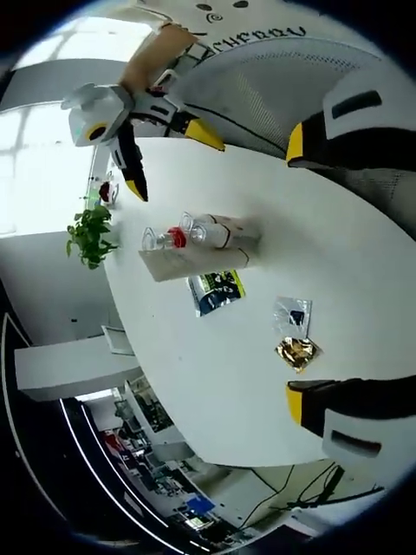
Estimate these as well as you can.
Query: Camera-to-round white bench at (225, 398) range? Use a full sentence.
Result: Along the camera's viewing axis, the round white bench at (225, 398) is 40.0 cm out.
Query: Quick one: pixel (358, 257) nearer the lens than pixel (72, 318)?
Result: yes
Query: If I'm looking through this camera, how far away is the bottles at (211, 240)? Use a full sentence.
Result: The range from the camera to the bottles at (211, 240) is 22.7 cm.
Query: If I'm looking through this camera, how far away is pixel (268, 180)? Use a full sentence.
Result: The estimated depth of pixel (268, 180) from the camera is 26.1 cm.
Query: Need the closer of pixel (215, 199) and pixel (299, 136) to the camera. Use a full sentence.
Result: Of pixel (215, 199) and pixel (299, 136), the one in front from the camera's view is pixel (299, 136).
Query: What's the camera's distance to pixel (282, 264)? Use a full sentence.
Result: In this image, the depth of pixel (282, 264) is roughly 26.5 cm.
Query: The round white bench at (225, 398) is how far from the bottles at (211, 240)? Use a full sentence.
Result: From the bottles at (211, 240) to the round white bench at (225, 398) it is 41.0 cm.
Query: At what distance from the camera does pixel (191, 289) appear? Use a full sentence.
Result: The estimated depth of pixel (191, 289) from the camera is 45.0 cm.
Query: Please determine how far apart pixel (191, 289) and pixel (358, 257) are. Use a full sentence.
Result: Taking depth into account, pixel (191, 289) and pixel (358, 257) are 36.5 cm apart.
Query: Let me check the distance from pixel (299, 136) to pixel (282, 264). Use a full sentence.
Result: The distance of pixel (299, 136) from pixel (282, 264) is about 21.4 cm.
